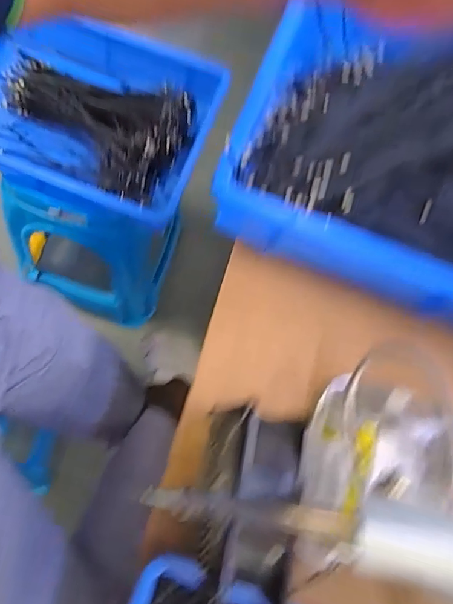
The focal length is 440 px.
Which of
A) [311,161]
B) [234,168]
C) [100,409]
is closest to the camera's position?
[234,168]

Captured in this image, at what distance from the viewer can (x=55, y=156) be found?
0.698 m

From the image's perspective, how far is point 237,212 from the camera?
37.5 cm

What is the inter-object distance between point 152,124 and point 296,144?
1.044ft

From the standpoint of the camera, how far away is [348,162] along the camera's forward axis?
1.476ft

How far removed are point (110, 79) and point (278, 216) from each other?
572 mm

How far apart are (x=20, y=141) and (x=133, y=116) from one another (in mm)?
199

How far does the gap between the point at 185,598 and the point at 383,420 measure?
0.198 m

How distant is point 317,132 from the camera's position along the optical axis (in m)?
0.460

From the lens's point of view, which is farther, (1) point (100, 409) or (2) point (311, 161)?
(1) point (100, 409)

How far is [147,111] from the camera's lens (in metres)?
0.686

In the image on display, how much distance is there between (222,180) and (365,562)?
0.901ft

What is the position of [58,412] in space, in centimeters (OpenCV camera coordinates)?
(-24.9, 16.3, 60.7)

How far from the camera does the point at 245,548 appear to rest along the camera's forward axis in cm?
27.1

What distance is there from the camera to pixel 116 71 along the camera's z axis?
0.761 m

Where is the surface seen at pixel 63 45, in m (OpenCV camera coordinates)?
(-0.286, -0.439, 0.739)

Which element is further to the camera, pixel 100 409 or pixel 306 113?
pixel 100 409

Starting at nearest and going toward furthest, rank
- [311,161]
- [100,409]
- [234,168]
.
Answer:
[234,168], [311,161], [100,409]

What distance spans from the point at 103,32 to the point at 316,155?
49.2 centimetres

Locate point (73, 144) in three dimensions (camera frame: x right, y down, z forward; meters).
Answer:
(-0.258, -0.261, 0.709)

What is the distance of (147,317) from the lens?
1.140m

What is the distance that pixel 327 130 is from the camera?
459mm
